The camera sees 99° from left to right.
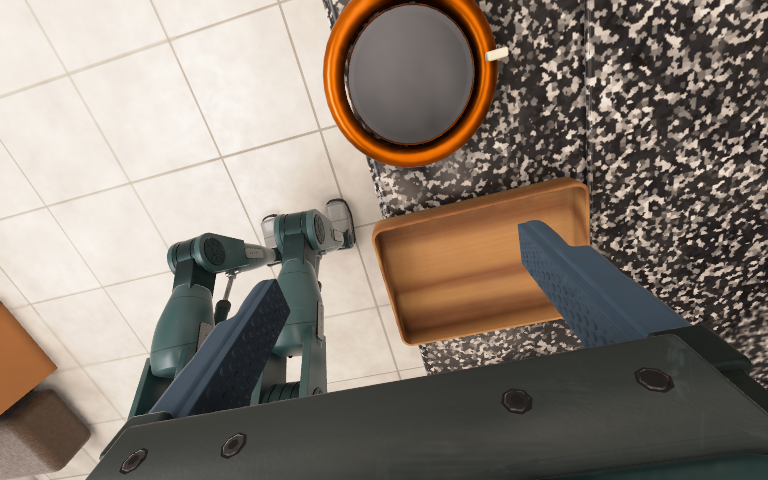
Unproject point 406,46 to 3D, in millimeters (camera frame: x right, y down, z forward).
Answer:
(15, -129, 221)

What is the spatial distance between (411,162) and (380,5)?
0.11 m

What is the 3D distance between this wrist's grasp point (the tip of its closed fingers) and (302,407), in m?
0.09

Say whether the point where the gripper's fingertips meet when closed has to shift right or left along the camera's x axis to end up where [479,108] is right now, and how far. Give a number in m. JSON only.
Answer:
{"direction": "right", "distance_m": 0.064}

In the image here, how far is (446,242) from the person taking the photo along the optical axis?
310mm

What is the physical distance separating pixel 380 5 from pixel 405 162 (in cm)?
10.5

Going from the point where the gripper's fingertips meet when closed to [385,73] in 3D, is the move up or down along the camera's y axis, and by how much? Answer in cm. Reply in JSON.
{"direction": "up", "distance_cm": 12.9}

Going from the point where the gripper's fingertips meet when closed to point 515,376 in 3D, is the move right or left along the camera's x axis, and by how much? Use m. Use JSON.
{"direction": "right", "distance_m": 0.017}

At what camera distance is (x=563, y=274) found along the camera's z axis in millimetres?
103

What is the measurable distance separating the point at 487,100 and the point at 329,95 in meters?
0.12

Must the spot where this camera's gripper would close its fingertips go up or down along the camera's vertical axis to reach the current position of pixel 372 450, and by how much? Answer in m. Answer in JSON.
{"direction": "down", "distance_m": 0.019}

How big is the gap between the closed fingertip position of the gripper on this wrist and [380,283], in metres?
1.25

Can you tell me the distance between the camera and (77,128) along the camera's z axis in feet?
3.84

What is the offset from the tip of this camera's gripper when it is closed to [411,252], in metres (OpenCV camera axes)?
(0.021, -0.002, 0.163)

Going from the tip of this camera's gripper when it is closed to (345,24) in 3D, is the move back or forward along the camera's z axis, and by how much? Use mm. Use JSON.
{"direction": "forward", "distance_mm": 71}

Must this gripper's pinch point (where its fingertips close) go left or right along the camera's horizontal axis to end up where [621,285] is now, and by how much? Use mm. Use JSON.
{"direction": "right", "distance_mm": 59}

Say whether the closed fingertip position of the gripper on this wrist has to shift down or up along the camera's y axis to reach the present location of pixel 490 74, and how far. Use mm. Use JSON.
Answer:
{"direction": "up", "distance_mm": 131}

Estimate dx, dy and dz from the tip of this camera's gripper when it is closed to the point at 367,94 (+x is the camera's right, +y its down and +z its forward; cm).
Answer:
(-1.7, -11.7, 8.2)

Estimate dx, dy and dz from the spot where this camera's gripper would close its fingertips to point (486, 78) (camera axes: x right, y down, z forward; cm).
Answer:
(6.7, -12.8, 8.2)

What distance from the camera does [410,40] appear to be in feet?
0.72
